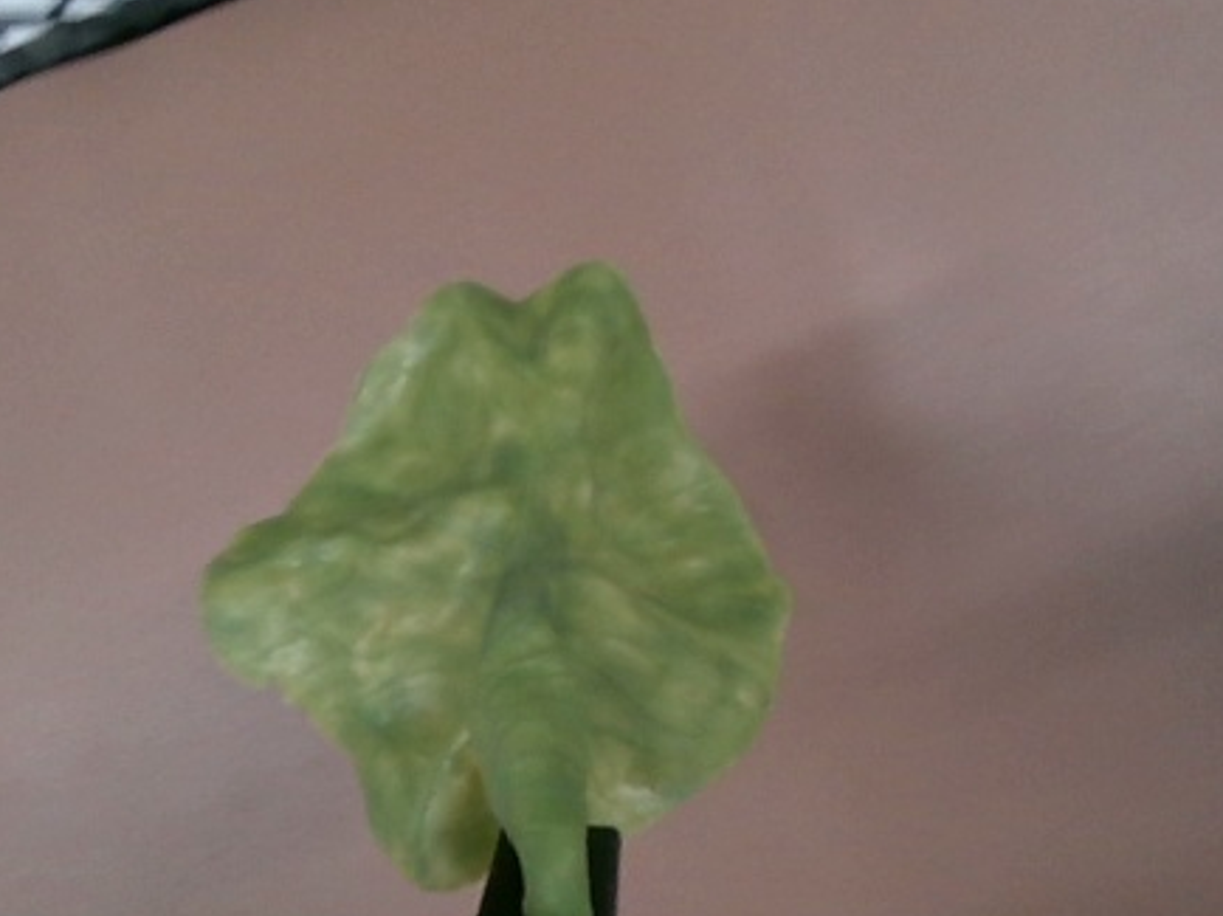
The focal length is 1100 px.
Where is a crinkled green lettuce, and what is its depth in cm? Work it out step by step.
Location: (519, 596)
Edge pixels: (343, 440), (736, 750)
Size in the image = sqrt((736 - 343)^2 + (750 - 440)^2) = 501 px
Actual size: about 7.5 cm
Depth = focal length * actual size / size in the image = 1100 * 7.5 / 501 = 16.5 cm
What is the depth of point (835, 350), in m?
0.386
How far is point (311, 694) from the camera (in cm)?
15.7
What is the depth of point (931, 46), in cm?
39.0
